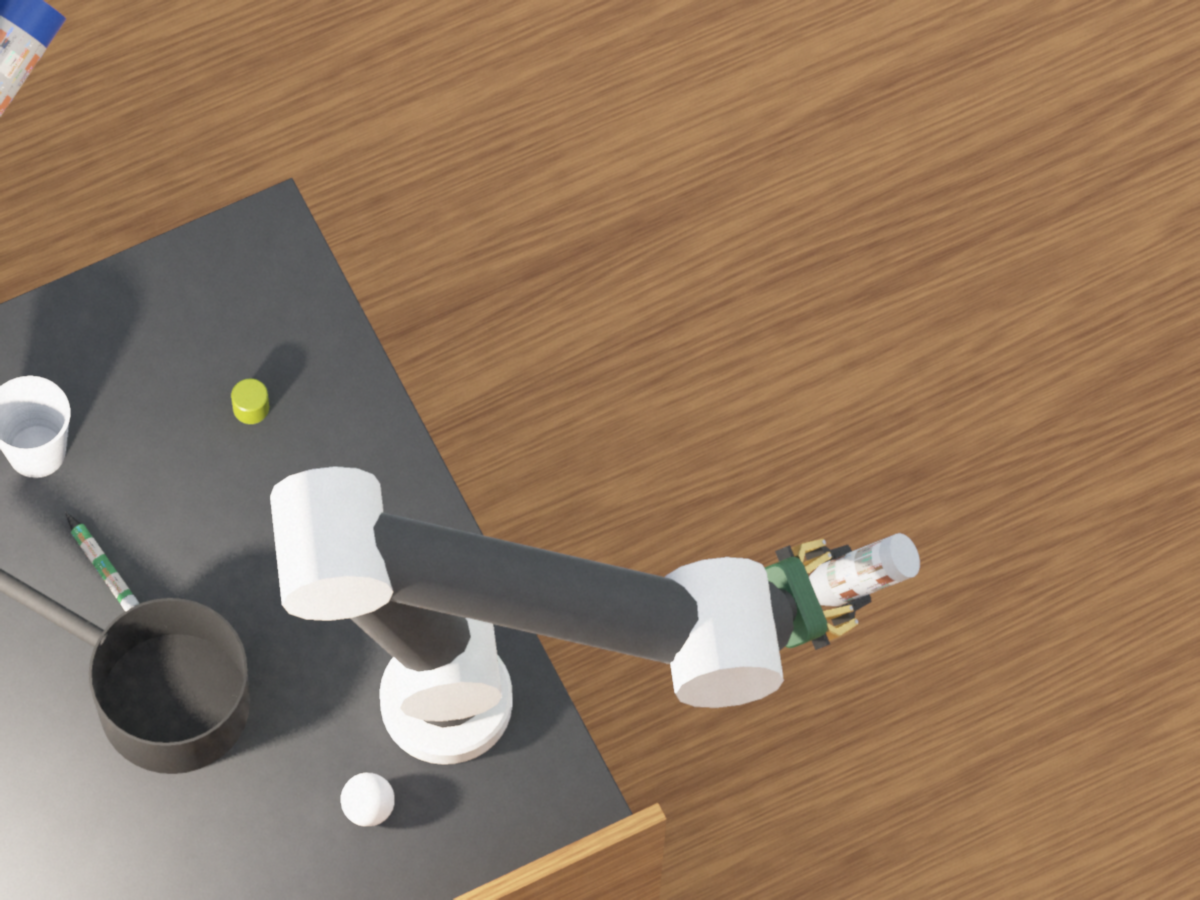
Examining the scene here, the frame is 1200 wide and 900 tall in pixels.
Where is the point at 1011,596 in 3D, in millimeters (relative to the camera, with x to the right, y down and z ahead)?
(528, 188, 5636)

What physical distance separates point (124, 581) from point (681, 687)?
77.6 centimetres

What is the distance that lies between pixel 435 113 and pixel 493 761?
1.385m

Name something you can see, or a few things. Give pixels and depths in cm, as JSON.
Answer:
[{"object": "ball", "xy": [367, 799], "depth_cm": 470.1}, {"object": "cup", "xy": [33, 425], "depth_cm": 492.9}]

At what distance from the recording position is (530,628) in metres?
4.379

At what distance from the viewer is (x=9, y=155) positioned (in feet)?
19.277

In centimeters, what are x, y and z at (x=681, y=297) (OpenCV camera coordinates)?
(10.8, -20.1, 580.4)

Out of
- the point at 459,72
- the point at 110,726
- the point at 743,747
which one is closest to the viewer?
the point at 110,726

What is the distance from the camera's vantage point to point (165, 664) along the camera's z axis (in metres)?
4.816

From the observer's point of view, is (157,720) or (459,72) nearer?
(157,720)

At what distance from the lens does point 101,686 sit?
4.791m

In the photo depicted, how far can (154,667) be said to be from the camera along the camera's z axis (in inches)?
189.55

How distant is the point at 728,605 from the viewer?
4381mm

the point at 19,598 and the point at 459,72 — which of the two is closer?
the point at 19,598

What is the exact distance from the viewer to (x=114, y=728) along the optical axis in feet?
15.388

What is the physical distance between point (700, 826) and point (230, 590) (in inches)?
35.17

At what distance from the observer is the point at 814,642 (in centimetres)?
454.7

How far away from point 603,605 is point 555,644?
1.237 metres
